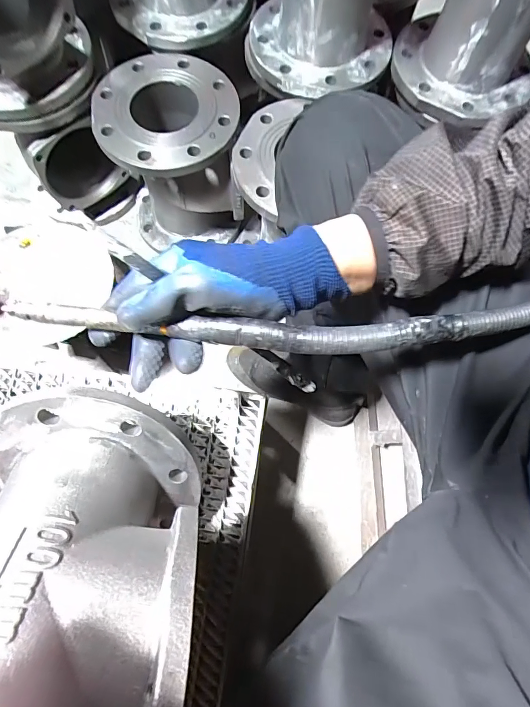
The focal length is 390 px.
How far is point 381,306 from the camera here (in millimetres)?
359

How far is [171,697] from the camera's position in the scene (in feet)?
0.69

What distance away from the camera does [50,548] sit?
0.834ft

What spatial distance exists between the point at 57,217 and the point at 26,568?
0.71 meters

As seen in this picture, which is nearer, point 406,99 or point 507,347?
point 507,347

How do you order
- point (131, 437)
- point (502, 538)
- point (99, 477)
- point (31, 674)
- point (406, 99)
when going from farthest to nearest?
1. point (406, 99)
2. point (131, 437)
3. point (99, 477)
4. point (502, 538)
5. point (31, 674)

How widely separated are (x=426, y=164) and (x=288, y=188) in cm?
12.5

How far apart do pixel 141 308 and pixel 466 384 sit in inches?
10.90

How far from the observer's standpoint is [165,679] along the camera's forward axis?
213mm

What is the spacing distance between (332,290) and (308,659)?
291mm

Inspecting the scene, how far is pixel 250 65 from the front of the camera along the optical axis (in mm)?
625

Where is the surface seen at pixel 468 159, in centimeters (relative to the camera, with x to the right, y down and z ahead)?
(13.8, -13.2, 26.6)

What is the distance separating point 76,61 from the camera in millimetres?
544

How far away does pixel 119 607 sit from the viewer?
9.38 inches

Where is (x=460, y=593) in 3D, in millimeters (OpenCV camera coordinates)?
(153, 187, 305)

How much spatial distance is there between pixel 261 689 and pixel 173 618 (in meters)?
0.46

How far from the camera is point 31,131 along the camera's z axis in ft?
1.80

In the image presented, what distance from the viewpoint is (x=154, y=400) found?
1.585 feet

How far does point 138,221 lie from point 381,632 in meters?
0.76

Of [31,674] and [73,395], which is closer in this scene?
[31,674]

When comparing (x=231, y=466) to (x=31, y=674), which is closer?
(x=31, y=674)

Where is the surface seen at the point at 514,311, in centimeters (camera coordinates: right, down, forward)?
(19.6, -3.3, 30.7)

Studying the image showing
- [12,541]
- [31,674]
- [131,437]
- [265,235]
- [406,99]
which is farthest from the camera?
[265,235]
